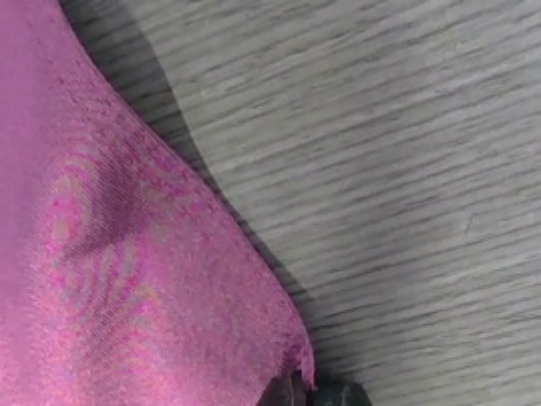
**Is point x=284, y=41 less than 2 in away from where the picture was taken?**
no

**Tell me the distance between the camera and point x=537, y=139. (Unit: inches)**
4.9

**Find the real distance, not the image one, between point x=525, y=378 and point x=537, y=139. (Unit: inches)**
1.8

**Which of point x=352, y=27 or point x=85, y=292 is the shorter distance from the camera?**
point x=352, y=27

